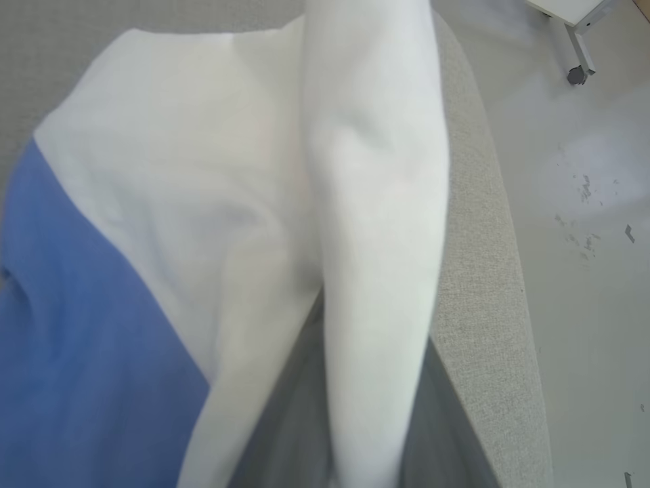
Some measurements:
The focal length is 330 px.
Which is at a greater distance from the camera, pixel (x=581, y=138) or pixel (x=183, y=273)? -> pixel (x=581, y=138)
how far apart pixel (x=571, y=166) and pixel (x=183, y=273) -> roughly 108.3 centimeters
distance camera pixel (x=583, y=23) -> roughly 98.4 centimeters
Could you check if pixel (x=571, y=166) is closer to the camera than 200 centimeters? Answer yes or no. -> yes
Distance between pixel (x=581, y=138) and pixel (x=583, y=23) please -> roughly 39.5 centimeters
Depth ordering question: pixel (x=463, y=158) in front of pixel (x=628, y=111) relative to the camera? Answer yes or no. -> yes
Pixel (x=156, y=78) is how far from the camera? -> roughly 13.1 centimeters
Tell me how far it is between pixel (x=628, y=111) and pixel (x=156, y=78). -> roughly 159.8 centimeters
